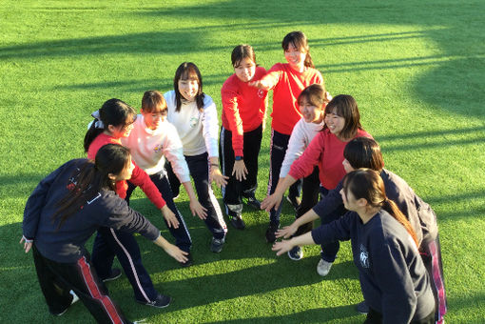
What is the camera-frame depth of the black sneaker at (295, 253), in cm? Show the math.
Edge pixels: (287, 253), (303, 253)
True span across the view ≈ 13.4 cm
Span in pixels = 303 - 287 = 16 px
Focal length ≈ 380 px
Depth = focal length · true span / span in pixels = 380 · 13.4 / 16 = 318.2 cm
